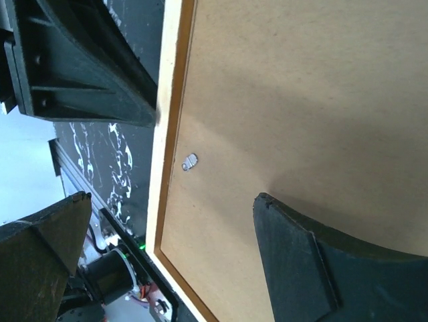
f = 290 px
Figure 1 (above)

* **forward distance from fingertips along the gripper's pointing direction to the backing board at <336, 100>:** 1.2 cm
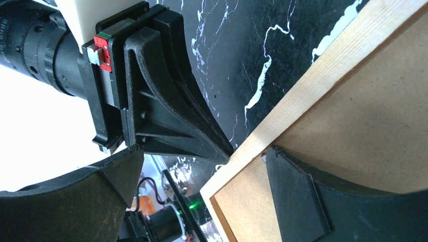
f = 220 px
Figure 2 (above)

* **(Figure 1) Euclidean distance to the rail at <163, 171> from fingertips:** 8.1 cm
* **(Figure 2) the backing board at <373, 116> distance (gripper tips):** 9.7 cm
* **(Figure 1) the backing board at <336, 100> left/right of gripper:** Right
